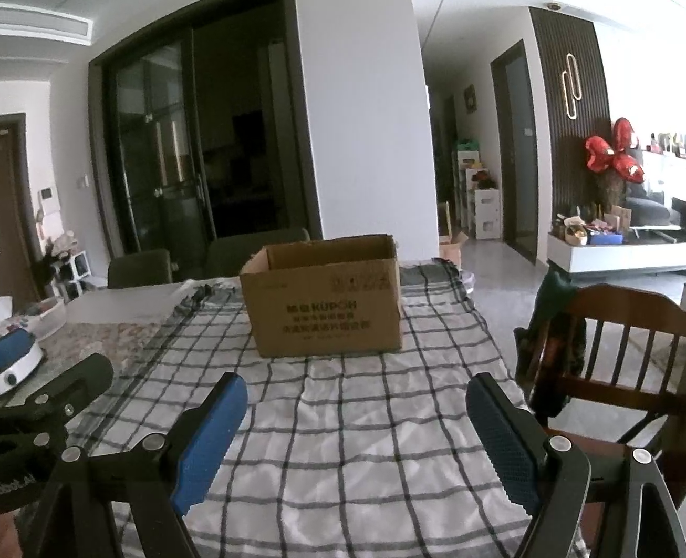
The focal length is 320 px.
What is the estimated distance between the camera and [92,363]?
11.1 centimetres

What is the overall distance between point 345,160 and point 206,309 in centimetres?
107.0

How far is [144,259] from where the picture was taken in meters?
1.042

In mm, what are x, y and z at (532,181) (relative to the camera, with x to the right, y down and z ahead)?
(1809, -952, 2638)

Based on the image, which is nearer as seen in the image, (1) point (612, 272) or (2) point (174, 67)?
(2) point (174, 67)

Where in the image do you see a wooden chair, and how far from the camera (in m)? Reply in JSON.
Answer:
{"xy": [631, 359], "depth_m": 1.204}

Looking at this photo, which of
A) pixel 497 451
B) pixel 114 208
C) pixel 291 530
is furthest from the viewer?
pixel 114 208

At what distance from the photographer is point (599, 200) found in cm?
201.3

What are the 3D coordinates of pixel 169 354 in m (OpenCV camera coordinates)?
(-0.337, 0.143, 0.553)

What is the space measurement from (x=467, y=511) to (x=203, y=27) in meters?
2.335

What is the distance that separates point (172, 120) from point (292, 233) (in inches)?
54.42

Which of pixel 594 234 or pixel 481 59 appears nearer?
pixel 594 234

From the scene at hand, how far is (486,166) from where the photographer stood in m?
3.613

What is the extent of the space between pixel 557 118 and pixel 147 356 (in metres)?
2.796

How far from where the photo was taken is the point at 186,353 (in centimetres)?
55.1

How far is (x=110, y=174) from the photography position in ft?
5.710

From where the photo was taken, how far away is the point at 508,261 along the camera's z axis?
277.6 cm

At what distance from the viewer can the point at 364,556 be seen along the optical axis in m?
0.194
